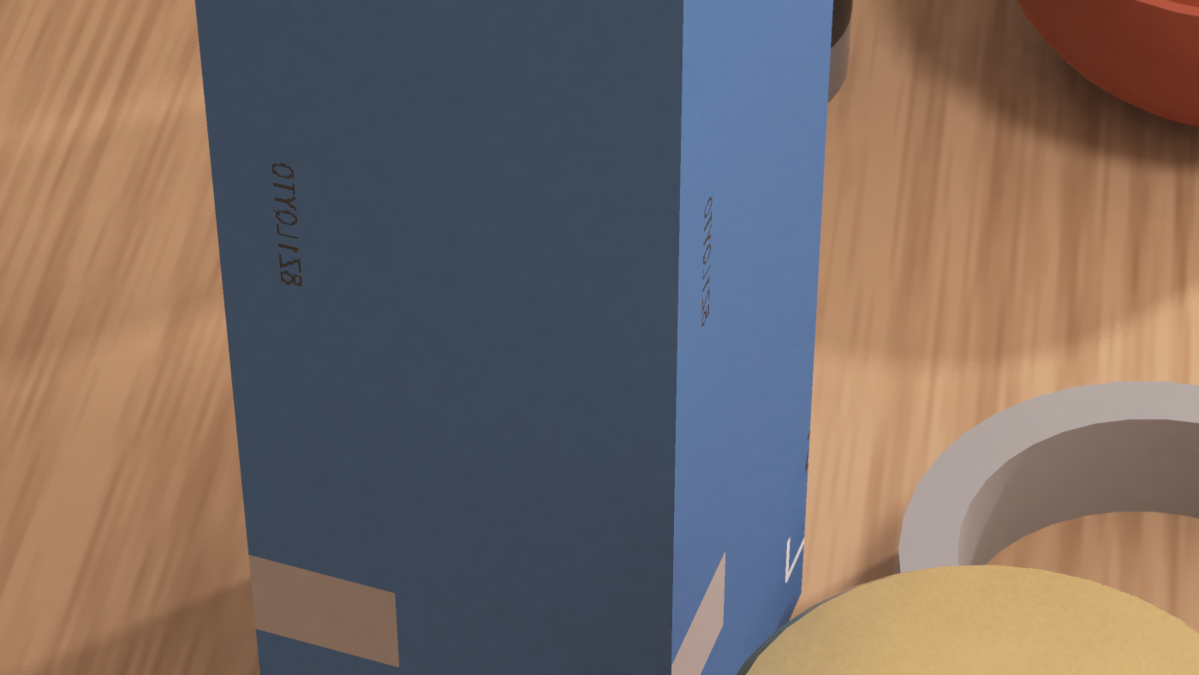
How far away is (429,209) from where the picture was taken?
0.51 m

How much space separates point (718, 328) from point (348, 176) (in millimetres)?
63

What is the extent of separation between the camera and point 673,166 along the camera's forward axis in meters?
0.49

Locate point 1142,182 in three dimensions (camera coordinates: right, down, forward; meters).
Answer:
(0.114, -0.033, 0.735)

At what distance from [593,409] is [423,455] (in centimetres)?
3.4

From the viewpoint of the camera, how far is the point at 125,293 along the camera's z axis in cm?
70.9

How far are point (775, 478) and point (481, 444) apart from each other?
0.08 meters

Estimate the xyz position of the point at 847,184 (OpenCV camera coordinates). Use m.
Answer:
(0.052, -0.032, 0.735)

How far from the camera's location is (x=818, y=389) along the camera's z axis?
68.8 cm

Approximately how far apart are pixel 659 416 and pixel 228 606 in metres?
0.15

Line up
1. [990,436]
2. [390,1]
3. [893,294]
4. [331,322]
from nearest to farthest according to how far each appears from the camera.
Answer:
[390,1] → [331,322] → [990,436] → [893,294]

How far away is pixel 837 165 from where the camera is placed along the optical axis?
74.0cm

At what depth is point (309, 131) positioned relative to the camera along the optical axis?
0.51m

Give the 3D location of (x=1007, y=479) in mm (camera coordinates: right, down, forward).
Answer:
(75, 26, 641)

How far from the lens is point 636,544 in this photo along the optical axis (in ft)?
1.77

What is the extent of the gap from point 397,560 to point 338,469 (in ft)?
0.06

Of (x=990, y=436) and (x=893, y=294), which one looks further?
(x=893, y=294)

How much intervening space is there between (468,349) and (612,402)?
0.92 inches

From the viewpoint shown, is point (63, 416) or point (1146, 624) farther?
point (63, 416)

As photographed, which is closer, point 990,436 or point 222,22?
point 222,22

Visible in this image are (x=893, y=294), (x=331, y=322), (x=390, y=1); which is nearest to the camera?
(x=390, y=1)

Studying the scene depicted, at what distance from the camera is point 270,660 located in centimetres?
58.8

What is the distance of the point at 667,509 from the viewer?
531mm
